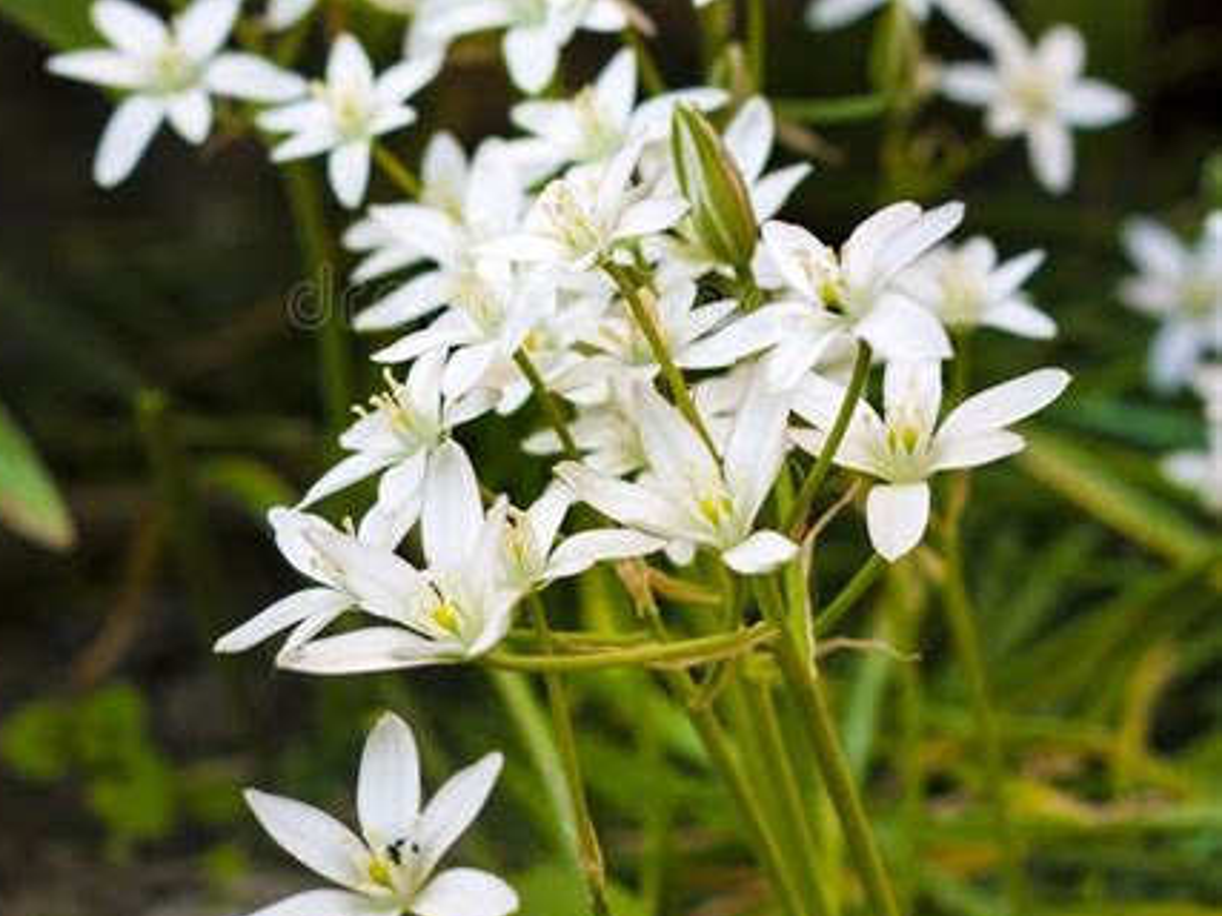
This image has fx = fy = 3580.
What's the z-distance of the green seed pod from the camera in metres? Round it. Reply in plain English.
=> The z-distance from the camera to the green seed pod is 0.42 m.
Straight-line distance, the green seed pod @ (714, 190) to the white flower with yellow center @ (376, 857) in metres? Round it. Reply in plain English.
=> The Euclidean distance from the green seed pod @ (714, 190) to the white flower with yellow center @ (376, 857) measures 0.09 m.
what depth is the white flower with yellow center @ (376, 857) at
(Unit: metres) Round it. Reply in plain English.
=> The distance from the camera to the white flower with yellow center @ (376, 857) is 0.40 m.
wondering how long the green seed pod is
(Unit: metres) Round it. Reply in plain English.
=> The span of the green seed pod along its longest direction is 0.02 m.
